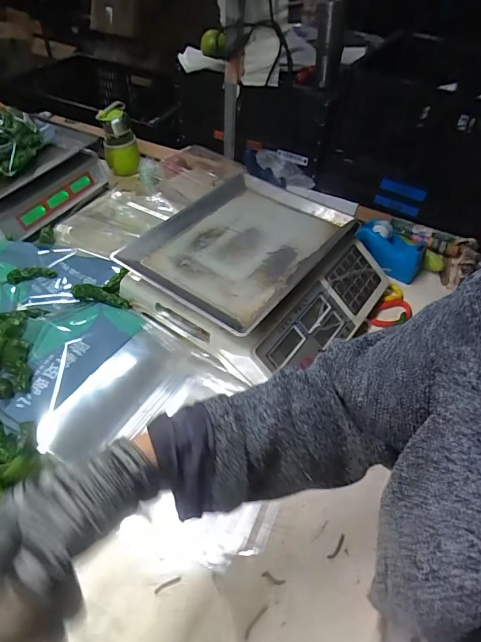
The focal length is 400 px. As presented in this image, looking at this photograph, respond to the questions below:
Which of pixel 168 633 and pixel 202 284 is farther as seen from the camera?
pixel 202 284

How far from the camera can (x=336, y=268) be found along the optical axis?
66.8 centimetres

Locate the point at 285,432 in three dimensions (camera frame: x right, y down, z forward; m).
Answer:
(0.036, 0.087, 0.312)

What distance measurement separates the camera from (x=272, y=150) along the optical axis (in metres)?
0.939

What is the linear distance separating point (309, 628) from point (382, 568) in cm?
15.8

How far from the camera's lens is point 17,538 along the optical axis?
0.223 meters

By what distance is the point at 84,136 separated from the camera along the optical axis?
0.871m

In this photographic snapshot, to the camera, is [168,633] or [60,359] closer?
[168,633]

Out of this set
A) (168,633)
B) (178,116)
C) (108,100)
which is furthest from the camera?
(108,100)

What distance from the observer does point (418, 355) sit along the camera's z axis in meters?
0.275

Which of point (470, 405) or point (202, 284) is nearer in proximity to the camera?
point (470, 405)

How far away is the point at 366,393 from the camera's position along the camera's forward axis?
1.011 ft

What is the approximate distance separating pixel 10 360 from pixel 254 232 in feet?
1.410

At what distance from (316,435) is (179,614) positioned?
270 millimetres

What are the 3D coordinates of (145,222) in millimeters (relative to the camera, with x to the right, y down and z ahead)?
(-215, -222, 895)

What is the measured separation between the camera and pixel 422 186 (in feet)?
2.822

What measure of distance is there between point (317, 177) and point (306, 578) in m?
0.792

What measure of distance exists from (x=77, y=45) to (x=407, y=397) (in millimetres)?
2776

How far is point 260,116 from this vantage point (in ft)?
2.919

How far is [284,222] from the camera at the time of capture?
0.705 metres

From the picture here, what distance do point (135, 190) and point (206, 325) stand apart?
21.01 inches

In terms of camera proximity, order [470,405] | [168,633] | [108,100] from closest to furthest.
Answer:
[470,405]
[168,633]
[108,100]

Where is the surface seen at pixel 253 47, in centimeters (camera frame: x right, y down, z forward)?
(2.7, -55.7, 80.6)
